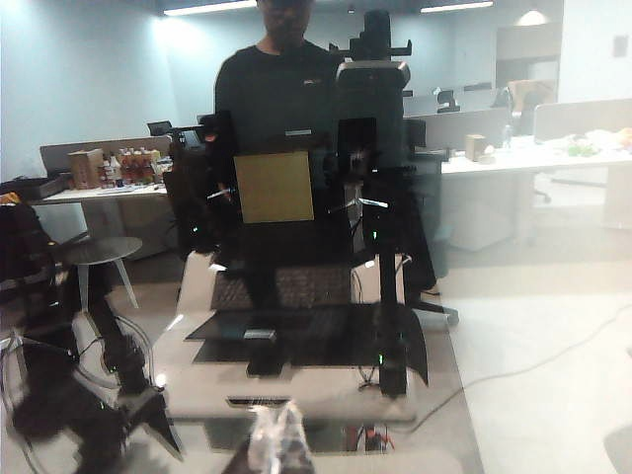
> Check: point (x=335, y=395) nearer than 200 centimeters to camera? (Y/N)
Y
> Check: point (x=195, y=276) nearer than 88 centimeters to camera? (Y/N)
N
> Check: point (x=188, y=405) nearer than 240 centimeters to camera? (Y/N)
Y
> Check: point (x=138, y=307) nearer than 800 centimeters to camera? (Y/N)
Y
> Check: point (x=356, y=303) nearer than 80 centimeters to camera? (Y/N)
N
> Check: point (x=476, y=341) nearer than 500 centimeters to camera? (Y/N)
Y
